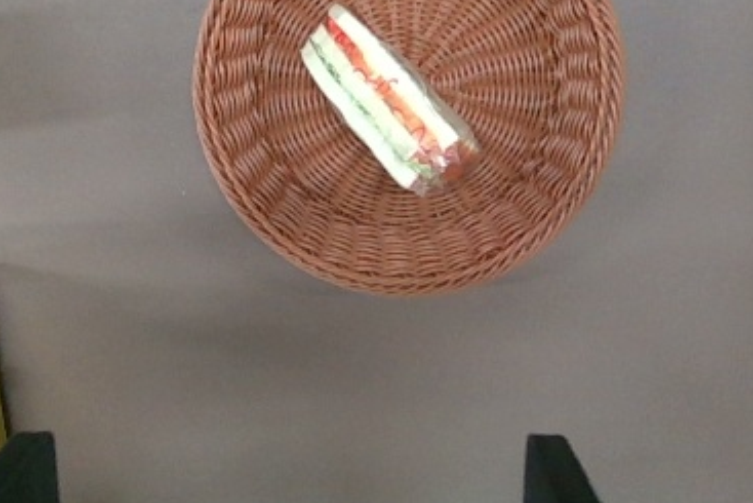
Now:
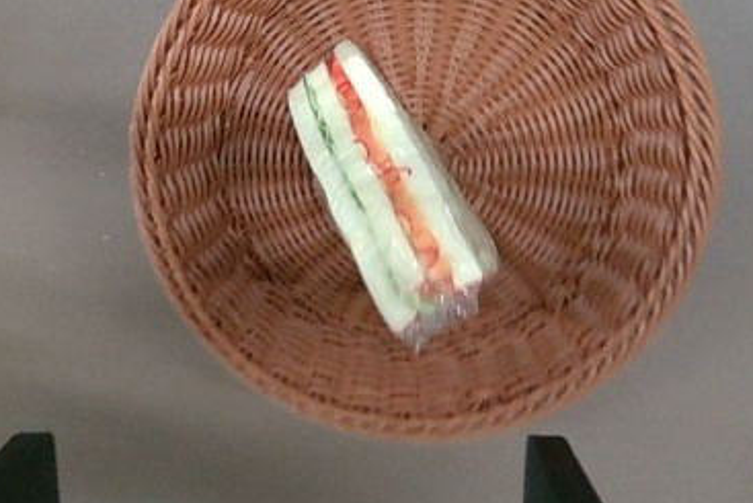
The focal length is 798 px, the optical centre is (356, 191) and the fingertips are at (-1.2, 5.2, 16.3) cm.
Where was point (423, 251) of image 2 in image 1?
[415, 130]
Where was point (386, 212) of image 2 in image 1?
[385, 112]
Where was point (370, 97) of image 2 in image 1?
[360, 38]
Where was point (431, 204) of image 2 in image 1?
[415, 98]
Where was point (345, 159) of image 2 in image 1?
[350, 84]
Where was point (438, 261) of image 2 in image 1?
[426, 134]
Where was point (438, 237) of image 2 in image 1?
[423, 118]
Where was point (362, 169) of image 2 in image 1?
[363, 88]
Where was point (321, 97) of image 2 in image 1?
[324, 48]
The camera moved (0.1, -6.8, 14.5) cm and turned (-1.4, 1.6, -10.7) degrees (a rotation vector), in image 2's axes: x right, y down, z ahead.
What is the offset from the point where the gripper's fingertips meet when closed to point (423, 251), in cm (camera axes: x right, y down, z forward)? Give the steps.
Same point in image 1: (415, 130)
Lens distortion: small
With the camera's turn undone = (415, 130) rotated by (1.4, -1.6, 10.7) degrees = (405, 121)
Shift in y = 121 − 251 = -130 px
Pixels from centre = 121 − 191 = -70 px
Depth = (focal length × move down − pixels from centre × move ahead) / shift = (798 × (-6.8) − (-70) × 14.5) / (-130) = (-5426.4 − (-1015)) / (-130) = -4411.4 / (-130) = 33.9 cm
Right of the camera = (x − centre x) × depth / focal length = (423 − 356) × 33.9 / 798 = 2.8 cm
Down from the camera = (y − centre y) × depth / focal length = (251 − 191) × 33.9 / 798 = 2.5 cm
From the fingertips = (right, down, depth) − fingertips = (2.8, 2.5, 33.9) − (-1.2, 5.2, 16.3) = (4.0, -2.7, 17.6) cm
Would the fingertips close on that exact spot? no
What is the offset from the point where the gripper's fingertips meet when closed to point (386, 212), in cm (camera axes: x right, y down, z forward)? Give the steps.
Same point in image 1: (385, 112)
Lens distortion: small
With the camera's turn undone = (385, 112) rotated by (1.4, -1.6, 10.7) degrees = (379, 97)
Shift in y = 97 − 212 = -115 px
Pixels from centre = 97 − 191 = -94 px
Depth = (focal length × move down − pixels from centre × move ahead) / shift = (798 × (-6.8) − (-94) × 14.5) / (-115) = (-5426.4 − (-1363)) / (-115) = -4063.4 / (-115) = 35.3 cm
Right of the camera = (x − centre x) × depth / focal length = (386 − 356) × 35.3 / 798 = 1.3 cm
Down from the camera = (y − centre y) × depth / focal length = (212 − 191) × 35.3 / 798 = 0.9 cm
From the fingertips = (right, down, depth) − fingertips = (1.3, 0.9, 35.3) − (-1.2, 5.2, 16.3) = (2.5, -4.3, 19.0) cm
Would the fingertips close on that exact spot? no
